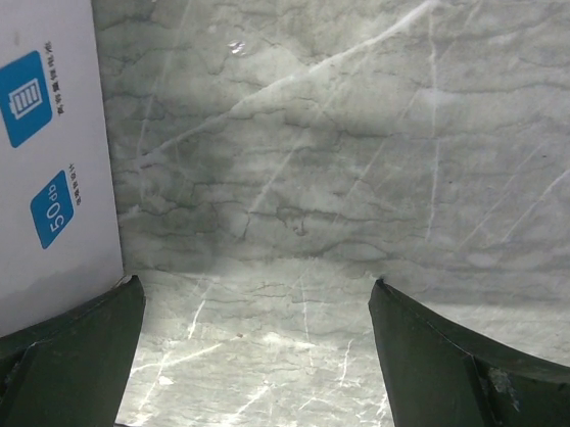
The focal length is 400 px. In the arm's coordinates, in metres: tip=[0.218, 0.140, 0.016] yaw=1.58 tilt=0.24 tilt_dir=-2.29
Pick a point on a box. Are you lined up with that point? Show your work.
Box: pixel (29, 248)
Spot straight below the gripper: (259, 277)
Gap right in the picture ≈ -0.044 m
Gap up in the picture ≈ 0.049 m
Picture right, in the arm's axes = (cos(yaw), sin(yaw)) = (cos(1.58), sin(1.58)) = (-0.009, 1.000)
Picture up, in the arm's axes = (-sin(yaw), cos(yaw)) = (-1.000, -0.009)
Move = gap right * picture right + gap up * picture up = -0.044 * (-0.009, 1.000) + 0.049 * (-1.000, -0.009) = (-0.049, -0.044) m
Target = tip + move = (0.218, 0.140) + (-0.049, -0.044) = (0.169, 0.096) m
Length of the move = sqrt((-0.049)^2 + (-0.044)^2) = 0.066 m
Lined up (within 0.02 m)? 0.066 >= 0.02, so no
